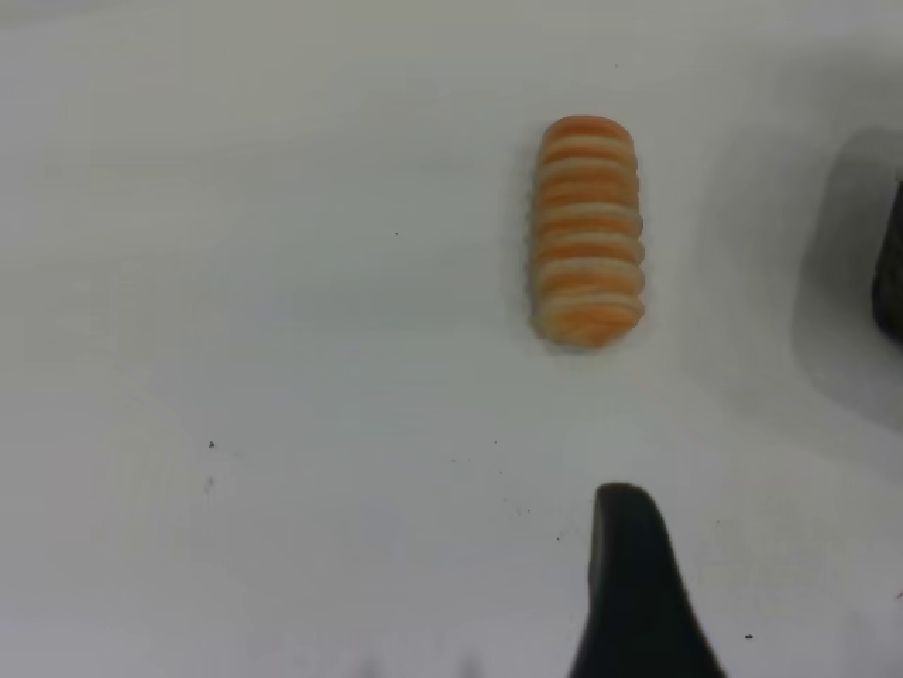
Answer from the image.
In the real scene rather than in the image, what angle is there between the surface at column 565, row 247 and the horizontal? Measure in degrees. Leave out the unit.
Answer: 23
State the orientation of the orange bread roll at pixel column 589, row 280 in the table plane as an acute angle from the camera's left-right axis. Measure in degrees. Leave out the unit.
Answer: 88
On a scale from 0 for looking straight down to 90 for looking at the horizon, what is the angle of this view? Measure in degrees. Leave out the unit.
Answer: 23
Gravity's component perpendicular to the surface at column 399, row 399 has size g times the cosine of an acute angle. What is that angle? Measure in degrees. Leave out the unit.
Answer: 0
